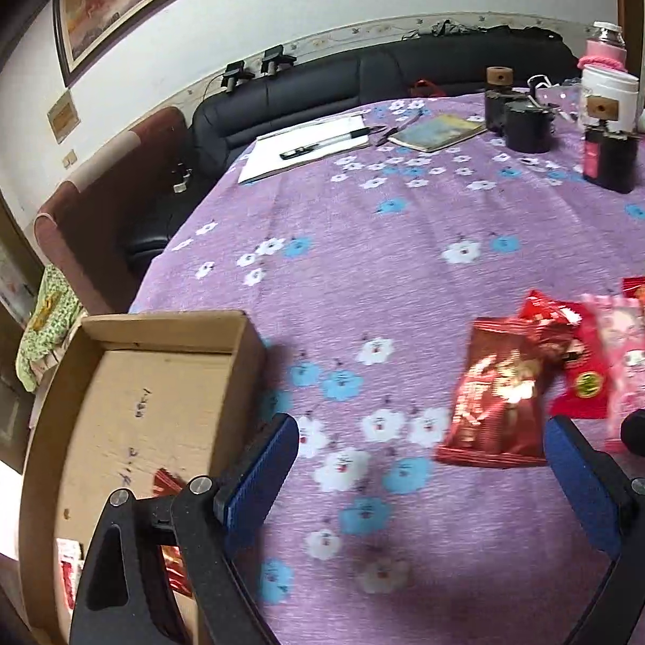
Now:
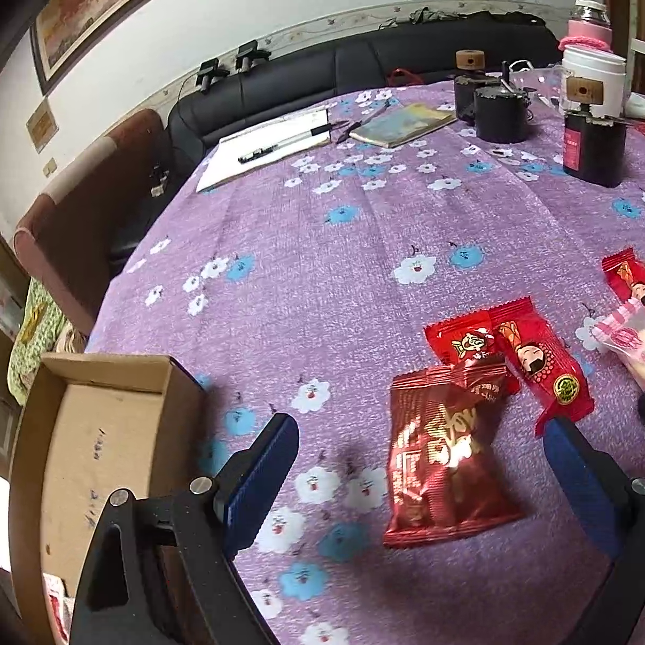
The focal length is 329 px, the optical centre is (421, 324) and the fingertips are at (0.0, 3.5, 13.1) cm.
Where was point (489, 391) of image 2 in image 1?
[554, 351]
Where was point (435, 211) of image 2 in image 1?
[475, 207]
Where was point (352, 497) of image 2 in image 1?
[415, 434]
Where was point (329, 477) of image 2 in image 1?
[394, 417]
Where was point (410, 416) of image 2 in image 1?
[486, 353]
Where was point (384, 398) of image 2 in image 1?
[443, 351]
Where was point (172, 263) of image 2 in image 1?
[222, 242]
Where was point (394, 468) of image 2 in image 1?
[462, 393]
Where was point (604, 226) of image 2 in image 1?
[618, 225]
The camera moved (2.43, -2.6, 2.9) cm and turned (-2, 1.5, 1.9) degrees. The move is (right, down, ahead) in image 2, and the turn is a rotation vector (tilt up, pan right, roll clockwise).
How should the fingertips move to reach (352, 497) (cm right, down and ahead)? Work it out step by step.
Same point in image 1: (415, 434)
Lens distortion: too large to triangulate
Estimated depth: about 12.3 cm
Right of the camera: about -2.9 cm
Down from the camera: about 7.3 cm
Offset = (right, down, depth) - fingertips = (-2.9, 7.3, 12.3) - (0.0, 3.5, 13.1) = (-2.9, 3.8, -0.8) cm
Is that point where the fingertips would close? no
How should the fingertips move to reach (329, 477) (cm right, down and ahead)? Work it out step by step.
Same point in image 1: (394, 417)
Lens distortion: too large to triangulate
Estimated depth: about 12.9 cm
Right of the camera: about -4.0 cm
Down from the camera: about 6.7 cm
Offset = (right, down, depth) - fingertips = (-4.0, 6.7, 12.9) - (0.0, 3.5, 13.1) = (-4.0, 3.2, -0.2) cm
Is that point where the fingertips would close? no
